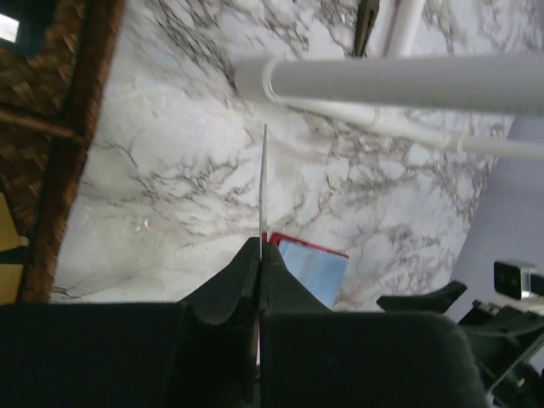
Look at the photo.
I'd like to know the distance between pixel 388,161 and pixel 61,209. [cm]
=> 41.1 centimetres
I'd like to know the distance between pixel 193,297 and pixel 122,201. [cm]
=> 18.7 centimetres
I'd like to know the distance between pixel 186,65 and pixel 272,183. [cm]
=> 13.7 centimetres
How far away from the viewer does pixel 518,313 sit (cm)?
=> 34.2 centimetres
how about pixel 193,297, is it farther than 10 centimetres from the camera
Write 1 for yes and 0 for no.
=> 0
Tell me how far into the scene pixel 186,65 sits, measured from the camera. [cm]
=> 24.4 centimetres
